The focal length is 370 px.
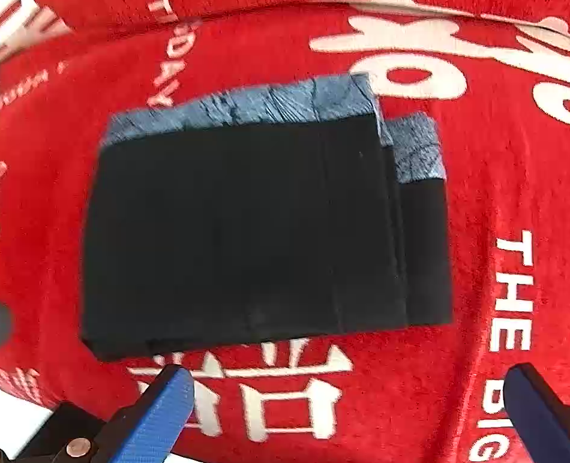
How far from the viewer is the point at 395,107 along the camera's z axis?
325mm

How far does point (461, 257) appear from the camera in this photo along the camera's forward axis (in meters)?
0.28

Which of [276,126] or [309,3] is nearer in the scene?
[276,126]

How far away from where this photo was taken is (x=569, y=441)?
57mm

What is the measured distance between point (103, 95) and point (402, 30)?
0.36 meters

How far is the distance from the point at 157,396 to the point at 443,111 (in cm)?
33.2

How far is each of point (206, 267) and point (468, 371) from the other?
22.7cm

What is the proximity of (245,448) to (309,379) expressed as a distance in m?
0.10

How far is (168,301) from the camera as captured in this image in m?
0.26

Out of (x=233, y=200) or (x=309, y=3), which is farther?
(x=309, y=3)

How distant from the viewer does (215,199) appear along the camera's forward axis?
26.4 cm

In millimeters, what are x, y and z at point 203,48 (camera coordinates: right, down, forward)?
(-102, -213, 386)

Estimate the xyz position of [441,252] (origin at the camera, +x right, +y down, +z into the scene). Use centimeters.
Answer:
(11.1, 1.4, 24.4)

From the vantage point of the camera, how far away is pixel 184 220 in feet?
0.87

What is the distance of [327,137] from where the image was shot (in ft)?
0.85

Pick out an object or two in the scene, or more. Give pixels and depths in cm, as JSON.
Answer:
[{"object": "pants", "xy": [249, 230], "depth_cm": 25.4}]

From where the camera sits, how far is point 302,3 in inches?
14.75
